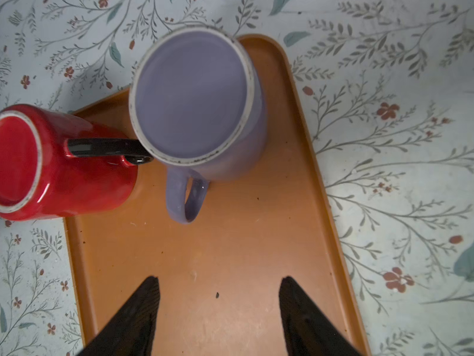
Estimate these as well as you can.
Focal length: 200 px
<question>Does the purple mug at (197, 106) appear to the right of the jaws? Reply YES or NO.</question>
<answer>NO</answer>
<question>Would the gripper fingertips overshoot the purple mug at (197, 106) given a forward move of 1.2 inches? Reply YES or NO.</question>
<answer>NO</answer>
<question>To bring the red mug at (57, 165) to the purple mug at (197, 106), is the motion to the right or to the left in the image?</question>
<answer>right</answer>
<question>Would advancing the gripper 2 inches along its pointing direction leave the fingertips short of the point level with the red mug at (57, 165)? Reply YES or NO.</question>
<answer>YES</answer>
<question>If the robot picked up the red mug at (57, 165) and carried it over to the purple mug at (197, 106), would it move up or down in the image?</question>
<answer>up</answer>
